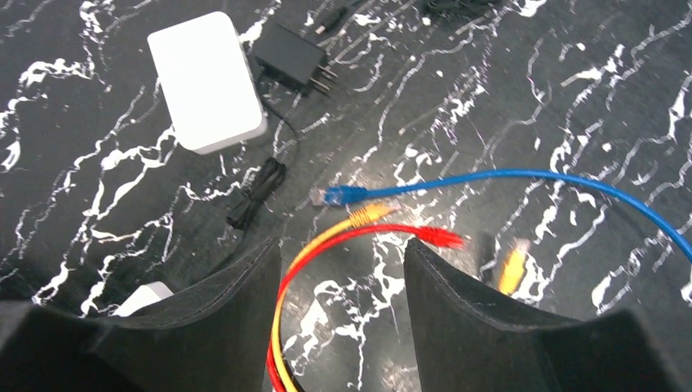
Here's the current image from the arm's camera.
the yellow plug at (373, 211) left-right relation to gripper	right
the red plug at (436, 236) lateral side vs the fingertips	right
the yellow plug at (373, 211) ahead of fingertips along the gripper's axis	9.5 cm
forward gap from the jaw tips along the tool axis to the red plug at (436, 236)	8.0 cm
